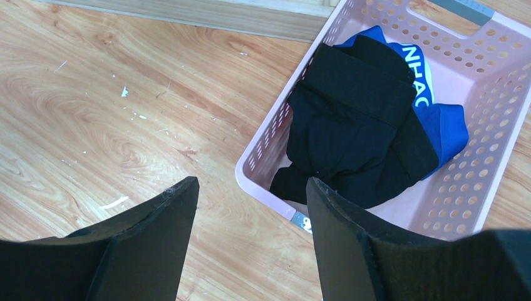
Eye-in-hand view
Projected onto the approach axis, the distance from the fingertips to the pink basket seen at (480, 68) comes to two hundred eight millimetres.
